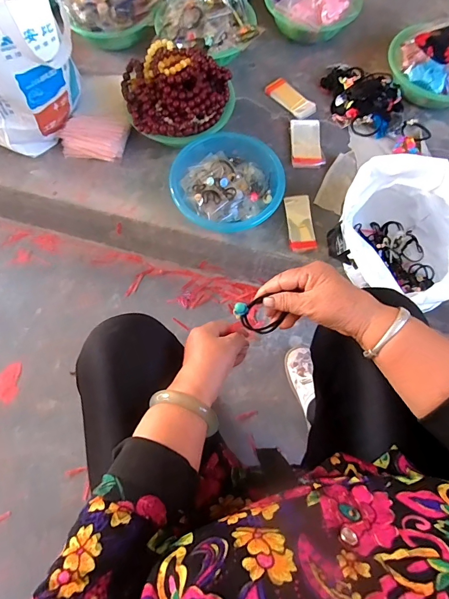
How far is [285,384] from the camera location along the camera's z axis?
0.847 metres

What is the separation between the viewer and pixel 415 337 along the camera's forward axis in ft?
1.154

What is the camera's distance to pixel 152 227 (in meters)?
0.796

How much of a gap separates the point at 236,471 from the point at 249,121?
76.0 centimetres

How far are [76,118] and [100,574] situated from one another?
79.9 centimetres

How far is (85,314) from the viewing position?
0.897m

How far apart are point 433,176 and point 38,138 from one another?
80.2 cm

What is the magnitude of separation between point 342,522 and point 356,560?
29 mm

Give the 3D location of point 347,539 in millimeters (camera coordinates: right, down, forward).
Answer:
(81, 158, 238)

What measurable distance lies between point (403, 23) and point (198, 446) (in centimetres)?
123.2

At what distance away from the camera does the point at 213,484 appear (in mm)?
404

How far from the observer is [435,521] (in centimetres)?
23.9

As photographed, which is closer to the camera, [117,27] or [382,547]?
[382,547]

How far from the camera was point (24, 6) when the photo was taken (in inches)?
23.00

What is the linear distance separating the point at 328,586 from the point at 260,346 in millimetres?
655

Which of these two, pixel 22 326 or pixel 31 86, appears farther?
pixel 22 326

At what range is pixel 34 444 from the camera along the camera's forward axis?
31.53 inches

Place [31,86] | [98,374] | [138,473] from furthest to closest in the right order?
[31,86]
[98,374]
[138,473]

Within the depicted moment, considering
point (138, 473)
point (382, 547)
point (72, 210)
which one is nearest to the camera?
point (382, 547)

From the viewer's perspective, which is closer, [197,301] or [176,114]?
[176,114]

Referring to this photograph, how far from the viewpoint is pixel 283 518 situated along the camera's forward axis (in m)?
0.272

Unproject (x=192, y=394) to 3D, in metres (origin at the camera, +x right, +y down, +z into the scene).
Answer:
(-0.033, 0.097, 0.373)

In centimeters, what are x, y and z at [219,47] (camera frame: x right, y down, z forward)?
(-1.2, -59.6, 86.0)
